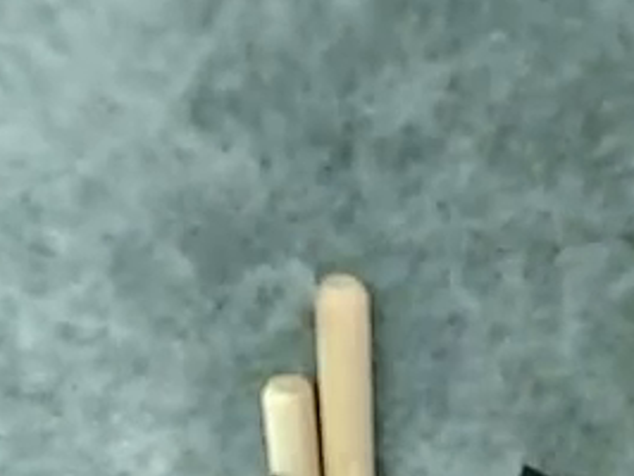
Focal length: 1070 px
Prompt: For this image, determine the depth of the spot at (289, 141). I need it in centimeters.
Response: 10.7

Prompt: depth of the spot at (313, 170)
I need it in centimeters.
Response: 10.9

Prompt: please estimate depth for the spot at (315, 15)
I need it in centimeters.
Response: 10.3

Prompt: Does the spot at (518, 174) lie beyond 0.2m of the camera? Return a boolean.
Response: False

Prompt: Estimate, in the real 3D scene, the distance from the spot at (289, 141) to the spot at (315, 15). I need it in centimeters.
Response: 1.2

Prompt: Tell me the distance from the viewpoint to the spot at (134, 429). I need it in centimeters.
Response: 12.1

